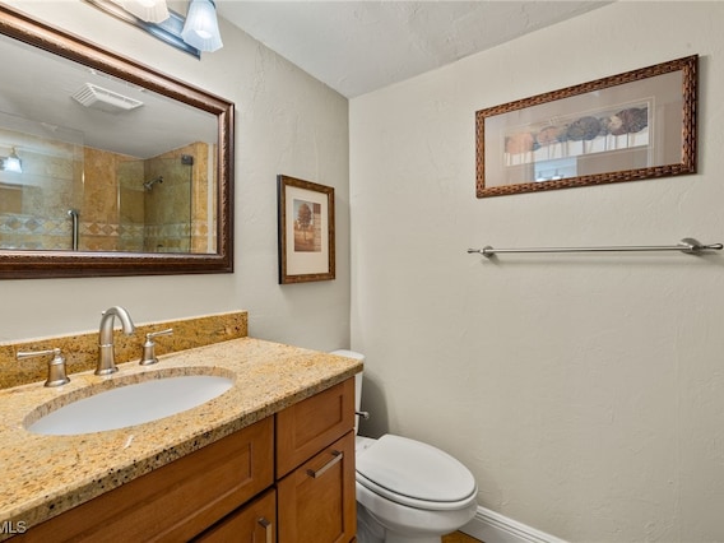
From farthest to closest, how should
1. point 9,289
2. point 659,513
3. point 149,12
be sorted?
1. point 659,513
2. point 149,12
3. point 9,289

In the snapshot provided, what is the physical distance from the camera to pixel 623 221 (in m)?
1.41

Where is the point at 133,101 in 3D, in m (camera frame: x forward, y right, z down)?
(1.15, -0.73, -0.54)

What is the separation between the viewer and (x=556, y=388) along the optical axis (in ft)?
5.05

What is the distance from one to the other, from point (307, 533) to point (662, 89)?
5.88 ft

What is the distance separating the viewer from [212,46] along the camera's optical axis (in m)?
1.27

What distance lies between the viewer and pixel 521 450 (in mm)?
1610

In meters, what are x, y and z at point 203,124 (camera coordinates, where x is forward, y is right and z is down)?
(1.34, -0.58, -0.54)

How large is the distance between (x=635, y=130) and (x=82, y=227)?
185 centimetres

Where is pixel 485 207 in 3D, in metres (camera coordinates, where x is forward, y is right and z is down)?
(1.68, 0.54, -0.29)

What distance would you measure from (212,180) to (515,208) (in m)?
1.23

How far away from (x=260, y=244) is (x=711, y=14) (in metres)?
1.75

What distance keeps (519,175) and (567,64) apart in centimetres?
45

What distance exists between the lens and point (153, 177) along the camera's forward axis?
1194 mm

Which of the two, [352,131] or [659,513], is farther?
[352,131]

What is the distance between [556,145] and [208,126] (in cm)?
135

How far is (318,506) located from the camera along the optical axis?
0.97 meters

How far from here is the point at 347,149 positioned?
2074 millimetres

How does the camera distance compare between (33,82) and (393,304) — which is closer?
(33,82)

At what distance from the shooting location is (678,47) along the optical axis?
1313 mm

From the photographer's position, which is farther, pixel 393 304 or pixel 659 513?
pixel 393 304

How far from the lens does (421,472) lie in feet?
4.77

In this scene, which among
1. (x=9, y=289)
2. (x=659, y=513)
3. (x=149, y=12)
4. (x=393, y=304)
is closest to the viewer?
(x=9, y=289)
